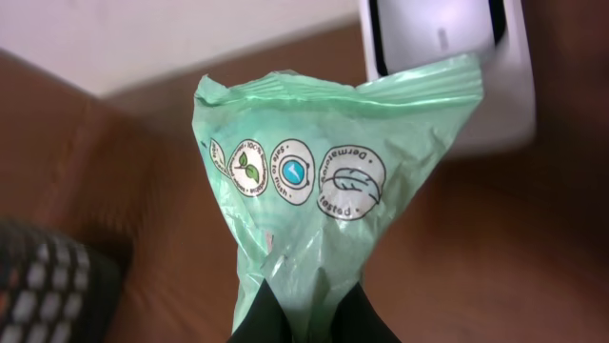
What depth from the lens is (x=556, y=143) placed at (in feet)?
0.61

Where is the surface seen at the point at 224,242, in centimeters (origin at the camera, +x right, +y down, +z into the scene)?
(-8.1, 7.5, 32.0)

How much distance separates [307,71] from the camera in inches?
13.39

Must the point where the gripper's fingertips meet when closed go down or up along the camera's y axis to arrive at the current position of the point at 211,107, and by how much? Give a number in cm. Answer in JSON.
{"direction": "up", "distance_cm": 5.3}

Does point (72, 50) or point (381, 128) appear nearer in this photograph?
point (381, 128)

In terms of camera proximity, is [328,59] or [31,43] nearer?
[328,59]

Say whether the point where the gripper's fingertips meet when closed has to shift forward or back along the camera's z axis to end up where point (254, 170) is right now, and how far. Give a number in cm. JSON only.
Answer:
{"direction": "back", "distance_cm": 2.2}

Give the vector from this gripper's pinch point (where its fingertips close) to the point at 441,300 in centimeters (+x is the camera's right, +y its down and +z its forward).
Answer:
(8.8, 4.7, 9.8)

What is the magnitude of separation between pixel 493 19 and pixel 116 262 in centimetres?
49.1

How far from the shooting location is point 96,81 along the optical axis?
64.8 centimetres

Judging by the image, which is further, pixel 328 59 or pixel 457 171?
pixel 328 59

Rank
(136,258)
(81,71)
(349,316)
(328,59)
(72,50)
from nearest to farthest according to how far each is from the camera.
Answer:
(349,316)
(328,59)
(136,258)
(72,50)
(81,71)

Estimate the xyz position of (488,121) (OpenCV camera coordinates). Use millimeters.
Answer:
(101, -26, 166)

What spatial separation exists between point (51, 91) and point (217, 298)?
0.69 meters

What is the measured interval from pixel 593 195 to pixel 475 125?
75mm

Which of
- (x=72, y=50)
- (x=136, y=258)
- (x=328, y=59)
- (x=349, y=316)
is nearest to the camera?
(x=349, y=316)

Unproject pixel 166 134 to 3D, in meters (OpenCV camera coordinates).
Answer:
(-0.211, -0.055, 0.479)

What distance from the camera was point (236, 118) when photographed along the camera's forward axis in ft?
0.26

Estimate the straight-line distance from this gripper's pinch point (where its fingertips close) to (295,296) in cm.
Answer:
3.4

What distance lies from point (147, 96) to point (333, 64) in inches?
16.04

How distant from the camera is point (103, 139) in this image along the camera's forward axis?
0.63 metres

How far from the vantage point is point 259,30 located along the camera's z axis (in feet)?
1.21

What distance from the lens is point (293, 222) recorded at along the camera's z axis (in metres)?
0.07

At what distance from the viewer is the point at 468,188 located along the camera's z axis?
20.7 cm

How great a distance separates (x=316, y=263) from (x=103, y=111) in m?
0.79

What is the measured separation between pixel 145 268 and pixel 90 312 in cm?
7.4

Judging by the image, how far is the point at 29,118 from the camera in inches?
26.03
